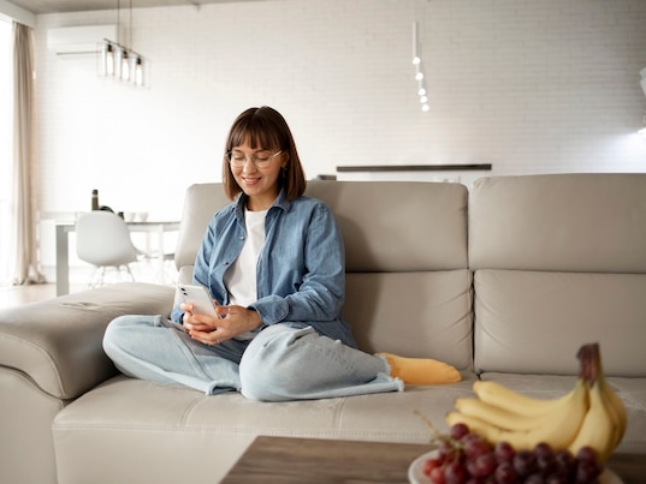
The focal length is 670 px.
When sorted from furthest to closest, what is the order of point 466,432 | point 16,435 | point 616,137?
1. point 616,137
2. point 16,435
3. point 466,432

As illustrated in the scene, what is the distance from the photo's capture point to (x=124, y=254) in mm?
5310

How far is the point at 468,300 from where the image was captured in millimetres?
2090

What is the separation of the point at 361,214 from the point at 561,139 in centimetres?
547

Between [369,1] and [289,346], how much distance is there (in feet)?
20.8

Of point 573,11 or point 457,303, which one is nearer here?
point 457,303

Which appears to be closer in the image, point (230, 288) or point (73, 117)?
point (230, 288)

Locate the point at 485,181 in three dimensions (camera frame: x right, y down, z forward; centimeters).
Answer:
(52, -19, 217)

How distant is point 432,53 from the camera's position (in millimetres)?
7124

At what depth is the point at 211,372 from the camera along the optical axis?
68.0 inches

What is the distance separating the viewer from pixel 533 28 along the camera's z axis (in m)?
7.01

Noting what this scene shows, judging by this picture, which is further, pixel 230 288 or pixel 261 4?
pixel 261 4

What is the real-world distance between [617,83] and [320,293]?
6.20 meters

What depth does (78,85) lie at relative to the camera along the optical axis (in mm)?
7665

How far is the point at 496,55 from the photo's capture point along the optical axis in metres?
7.05

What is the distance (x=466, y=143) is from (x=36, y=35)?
510cm

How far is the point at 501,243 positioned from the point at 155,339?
109cm

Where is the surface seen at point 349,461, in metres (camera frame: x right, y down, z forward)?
(0.04, 0.33, 1.01)

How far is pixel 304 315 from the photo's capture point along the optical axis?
5.92ft

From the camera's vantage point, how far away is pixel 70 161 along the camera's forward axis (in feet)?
25.2

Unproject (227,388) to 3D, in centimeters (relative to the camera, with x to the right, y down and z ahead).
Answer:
(-24, 37, 169)

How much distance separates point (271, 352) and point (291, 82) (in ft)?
19.9

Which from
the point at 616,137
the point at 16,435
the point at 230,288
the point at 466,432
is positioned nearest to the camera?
the point at 466,432
